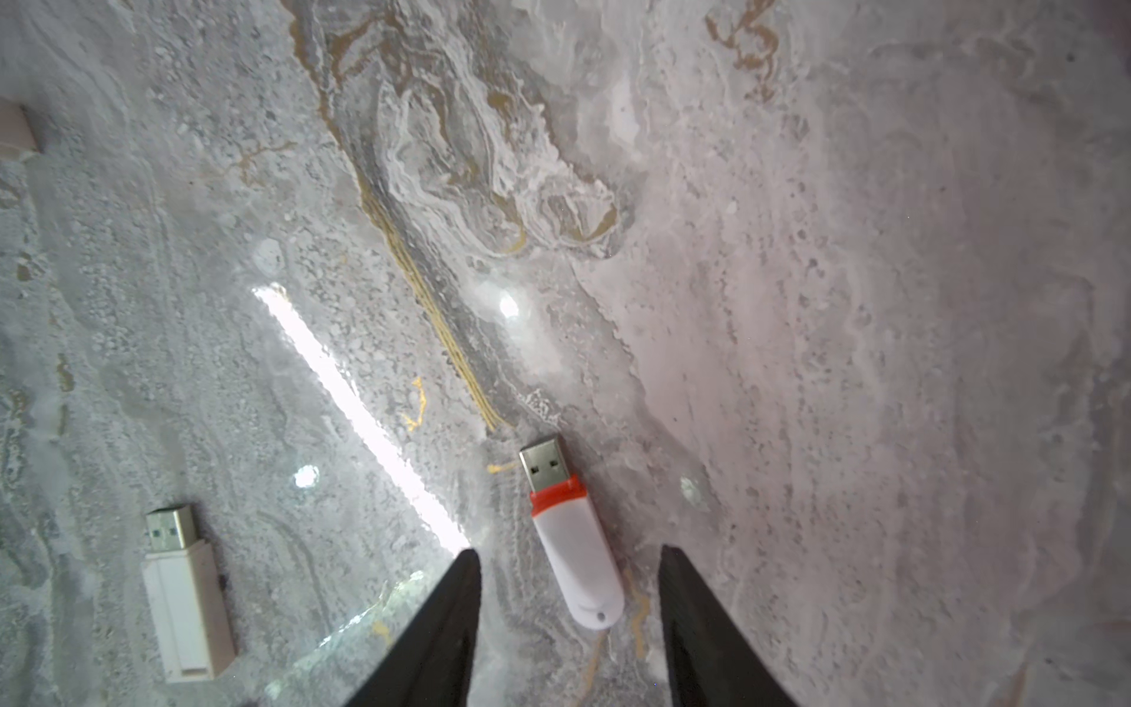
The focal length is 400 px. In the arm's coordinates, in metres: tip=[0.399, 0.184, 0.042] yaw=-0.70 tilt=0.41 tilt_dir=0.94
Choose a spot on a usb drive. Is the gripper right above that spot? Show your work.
Usb drive: at (567, 524)
Where the gripper would land: (570, 527)
Gap right in the picture ≈ -0.001 m
Gap up in the picture ≈ 0.002 m
Picture right, in the arm's axes = (cos(yaw), sin(yaw)) = (cos(-0.70), sin(-0.70)) = (0.765, -0.644)
Picture up, in the arm's axes = (-sin(yaw), cos(yaw)) = (0.644, 0.765)
Move = gap right × picture right + gap up × picture up = -0.001 × (0.765, -0.644) + 0.002 × (0.644, 0.765) = (0.001, 0.002) m
Goal = tip + move = (0.399, 0.184) + (0.001, 0.002) = (0.400, 0.186) m
Length of the move = √(0.001² + 0.002²) = 0.002 m
Lined up (within 0.02 m)? 0.002 < 0.02, so yes
